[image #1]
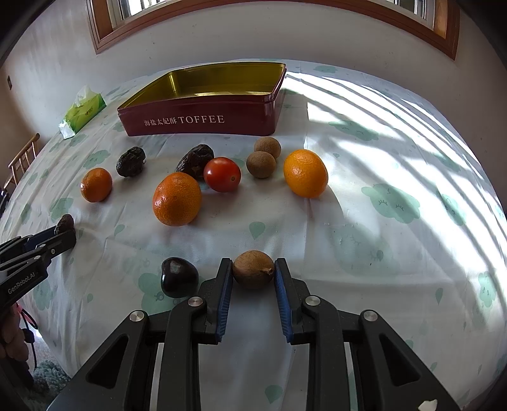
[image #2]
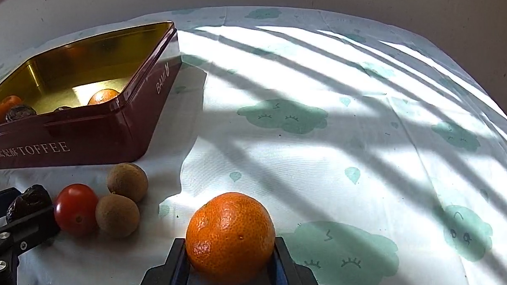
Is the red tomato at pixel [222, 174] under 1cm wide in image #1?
no
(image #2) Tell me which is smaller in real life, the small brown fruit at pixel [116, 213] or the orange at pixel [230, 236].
small brown fruit
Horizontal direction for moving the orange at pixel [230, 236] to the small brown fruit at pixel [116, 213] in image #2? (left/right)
left
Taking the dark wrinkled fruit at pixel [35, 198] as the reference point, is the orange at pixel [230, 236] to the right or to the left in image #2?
right
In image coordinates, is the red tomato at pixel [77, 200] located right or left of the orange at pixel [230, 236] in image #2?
left
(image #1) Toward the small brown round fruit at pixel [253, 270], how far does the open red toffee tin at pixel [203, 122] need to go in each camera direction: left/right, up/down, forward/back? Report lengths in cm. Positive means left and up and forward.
-5.9, -14.2, -9.9
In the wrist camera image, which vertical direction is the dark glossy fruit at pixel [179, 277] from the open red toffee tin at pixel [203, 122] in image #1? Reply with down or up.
down
